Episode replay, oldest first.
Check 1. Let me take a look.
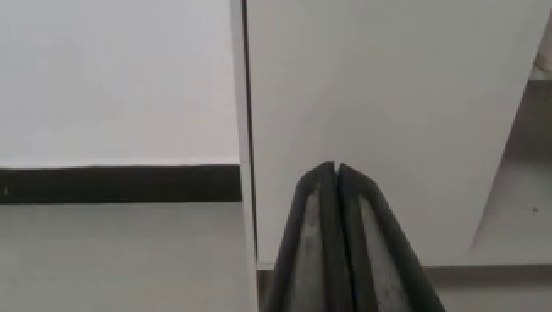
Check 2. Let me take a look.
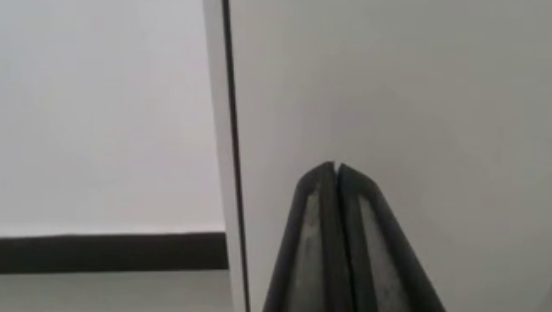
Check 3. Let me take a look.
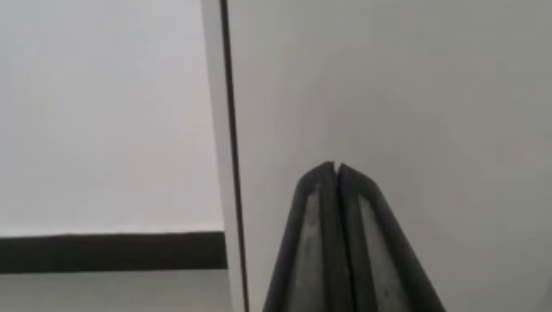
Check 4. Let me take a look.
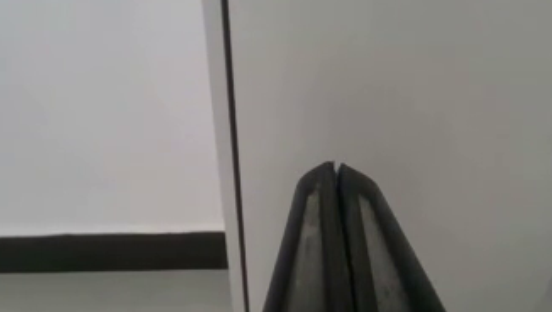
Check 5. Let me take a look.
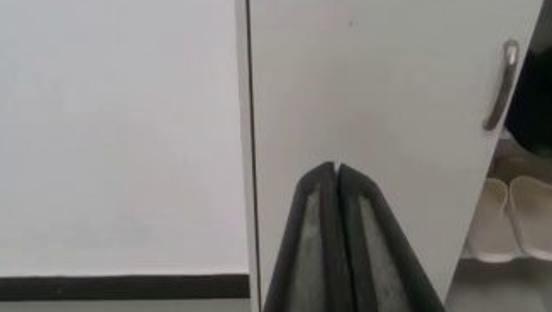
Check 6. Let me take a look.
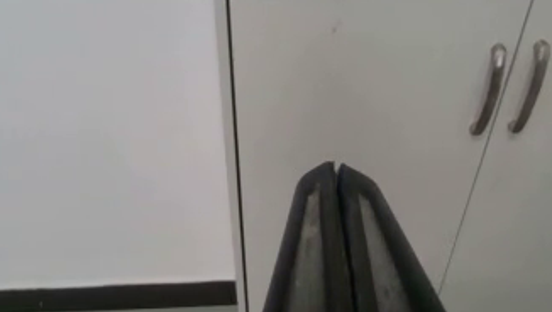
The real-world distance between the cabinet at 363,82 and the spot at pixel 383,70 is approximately 2 centimeters.
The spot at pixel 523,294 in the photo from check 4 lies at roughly 39 centimeters from the camera.
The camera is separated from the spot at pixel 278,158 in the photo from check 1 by 46 centimeters.
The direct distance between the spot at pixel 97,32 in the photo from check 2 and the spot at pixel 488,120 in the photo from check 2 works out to 36 centimeters.
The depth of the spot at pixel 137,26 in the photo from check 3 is 51 centimeters.
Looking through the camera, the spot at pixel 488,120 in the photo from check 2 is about 29 centimeters away.
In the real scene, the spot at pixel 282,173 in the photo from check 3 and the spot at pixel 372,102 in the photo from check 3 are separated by 6 centimeters, point to point.
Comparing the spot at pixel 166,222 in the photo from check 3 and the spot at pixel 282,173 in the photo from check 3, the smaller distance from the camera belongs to the spot at pixel 282,173 in the photo from check 3.
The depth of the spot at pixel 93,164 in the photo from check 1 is 77 centimeters.
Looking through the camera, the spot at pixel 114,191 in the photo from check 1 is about 79 centimeters away.
